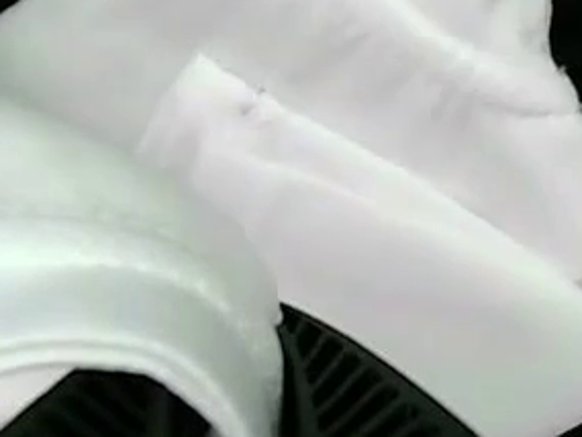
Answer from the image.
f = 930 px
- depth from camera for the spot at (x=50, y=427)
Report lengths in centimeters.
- Somewhere near 10.1 centimeters.
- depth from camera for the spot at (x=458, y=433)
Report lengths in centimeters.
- Somewhere near 10.0 centimeters.
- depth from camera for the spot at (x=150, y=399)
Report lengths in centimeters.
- Somewhere near 11.0 centimeters.
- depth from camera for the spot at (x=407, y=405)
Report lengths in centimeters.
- Somewhere near 10.6 centimeters.
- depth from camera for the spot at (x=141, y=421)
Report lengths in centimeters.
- Somewhere near 10.5 centimeters.
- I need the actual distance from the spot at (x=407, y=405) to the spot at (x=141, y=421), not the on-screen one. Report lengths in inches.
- ~1.2 inches
